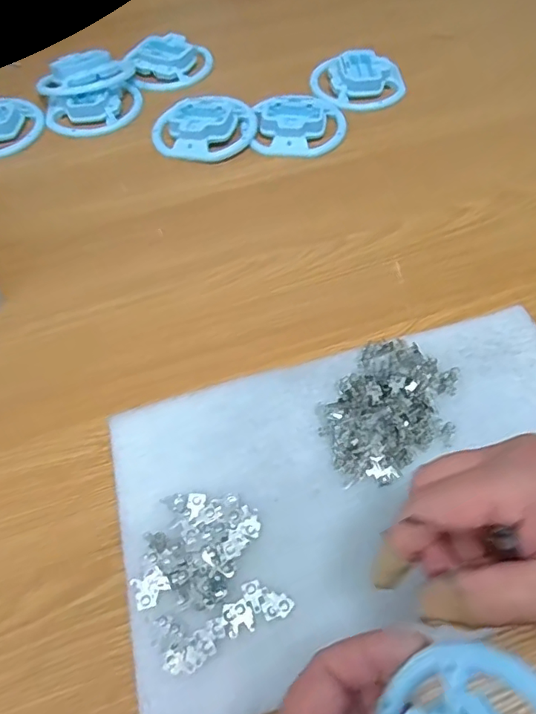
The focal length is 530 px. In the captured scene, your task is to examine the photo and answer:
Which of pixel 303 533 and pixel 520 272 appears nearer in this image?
pixel 303 533

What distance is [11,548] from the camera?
31.6 centimetres

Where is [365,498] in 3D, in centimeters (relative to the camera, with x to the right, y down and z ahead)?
(5.8, 8.4, 31.6)

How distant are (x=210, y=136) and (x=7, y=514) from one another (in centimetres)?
38.3

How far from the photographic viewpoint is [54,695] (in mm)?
272

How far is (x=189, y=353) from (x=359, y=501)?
6.38 inches

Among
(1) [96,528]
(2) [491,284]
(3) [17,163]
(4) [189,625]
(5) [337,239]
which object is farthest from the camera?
(3) [17,163]

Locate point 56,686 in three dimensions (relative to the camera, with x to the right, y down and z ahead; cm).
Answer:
(-10.9, 17.1, 27.4)

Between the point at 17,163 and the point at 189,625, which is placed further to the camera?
the point at 17,163

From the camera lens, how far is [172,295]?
419 mm

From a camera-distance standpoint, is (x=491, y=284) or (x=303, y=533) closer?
(x=303, y=533)

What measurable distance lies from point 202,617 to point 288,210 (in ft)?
1.11

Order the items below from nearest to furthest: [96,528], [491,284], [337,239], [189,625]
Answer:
1. [189,625]
2. [96,528]
3. [491,284]
4. [337,239]

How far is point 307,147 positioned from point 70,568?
419mm

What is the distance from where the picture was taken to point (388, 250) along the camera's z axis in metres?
0.45

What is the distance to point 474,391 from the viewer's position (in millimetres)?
355

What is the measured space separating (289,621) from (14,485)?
0.624 feet

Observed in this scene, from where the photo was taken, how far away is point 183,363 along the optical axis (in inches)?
15.21

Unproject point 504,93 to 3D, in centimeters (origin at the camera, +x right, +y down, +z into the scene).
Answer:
(27.1, -30.2, 60.7)

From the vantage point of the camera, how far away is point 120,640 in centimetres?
28.7

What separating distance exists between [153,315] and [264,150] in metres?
0.22

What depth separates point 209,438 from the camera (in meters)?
0.34

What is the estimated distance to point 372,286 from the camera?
1.395 ft
